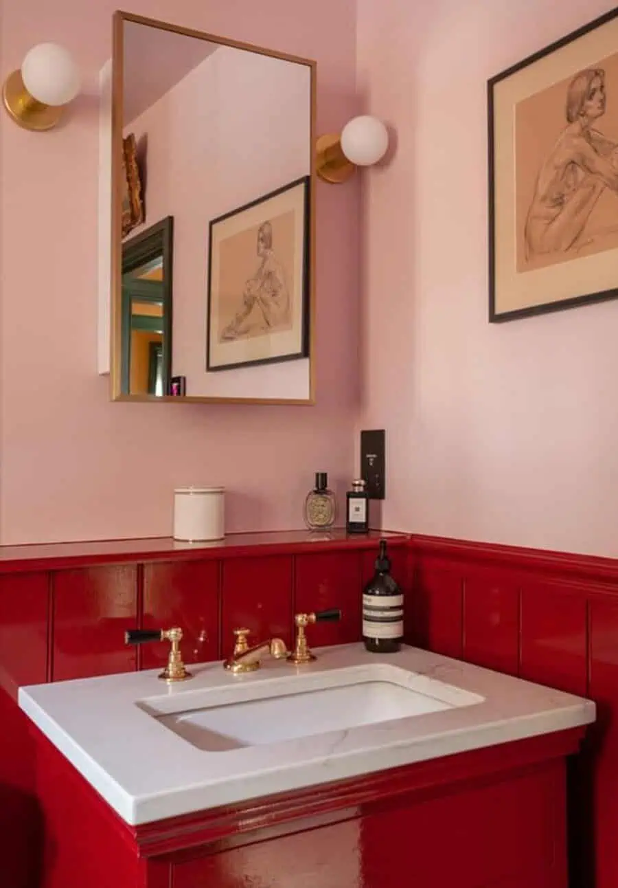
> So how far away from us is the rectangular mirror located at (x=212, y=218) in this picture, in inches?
Depth: 103.4 in.
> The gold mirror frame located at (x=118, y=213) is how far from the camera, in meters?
Roughly 2.494 m from the viewpoint.
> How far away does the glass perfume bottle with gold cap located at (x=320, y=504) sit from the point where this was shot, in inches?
Somewhere near 107.8 in.
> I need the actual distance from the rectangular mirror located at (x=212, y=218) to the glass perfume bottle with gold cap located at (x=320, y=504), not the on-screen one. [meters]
It comes to 0.622 m.
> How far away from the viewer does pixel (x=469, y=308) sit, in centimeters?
That's 254.5 cm.
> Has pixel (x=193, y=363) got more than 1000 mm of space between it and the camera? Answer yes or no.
Yes.
